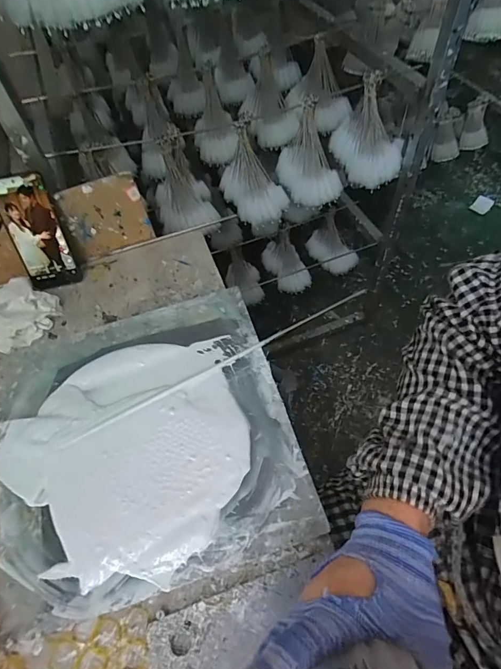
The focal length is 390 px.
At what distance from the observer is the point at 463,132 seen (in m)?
1.396

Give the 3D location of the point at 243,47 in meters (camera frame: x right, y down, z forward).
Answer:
(-0.021, -0.829, 1.177)

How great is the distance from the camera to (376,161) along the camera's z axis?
0.868 metres

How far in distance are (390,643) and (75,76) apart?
48.20 inches

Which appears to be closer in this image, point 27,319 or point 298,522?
point 298,522

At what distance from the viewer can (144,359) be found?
514 millimetres

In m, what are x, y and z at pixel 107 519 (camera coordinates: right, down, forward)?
(-0.152, 0.196, 0.402)

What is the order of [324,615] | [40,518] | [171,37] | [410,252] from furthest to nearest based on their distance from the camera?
1. [410,252]
2. [171,37]
3. [40,518]
4. [324,615]

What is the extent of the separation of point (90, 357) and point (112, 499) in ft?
0.643

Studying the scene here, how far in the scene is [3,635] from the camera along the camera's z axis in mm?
353

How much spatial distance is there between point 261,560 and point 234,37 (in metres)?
1.311

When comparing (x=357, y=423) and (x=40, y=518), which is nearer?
(x=40, y=518)

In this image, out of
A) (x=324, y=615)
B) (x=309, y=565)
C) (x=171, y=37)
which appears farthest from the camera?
(x=171, y=37)

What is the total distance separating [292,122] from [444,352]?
2.759 ft

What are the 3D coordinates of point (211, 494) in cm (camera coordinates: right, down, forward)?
(-4.3, 17.3, 41.0)

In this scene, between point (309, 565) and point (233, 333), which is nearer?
point (309, 565)

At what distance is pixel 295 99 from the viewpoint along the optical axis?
1.101 meters

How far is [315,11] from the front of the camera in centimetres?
98.2

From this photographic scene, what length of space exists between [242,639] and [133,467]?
0.655 ft

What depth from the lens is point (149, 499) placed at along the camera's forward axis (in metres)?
0.410

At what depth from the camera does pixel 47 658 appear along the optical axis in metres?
0.346

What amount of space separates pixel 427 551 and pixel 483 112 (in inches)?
59.71

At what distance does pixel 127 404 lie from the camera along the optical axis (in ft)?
1.562
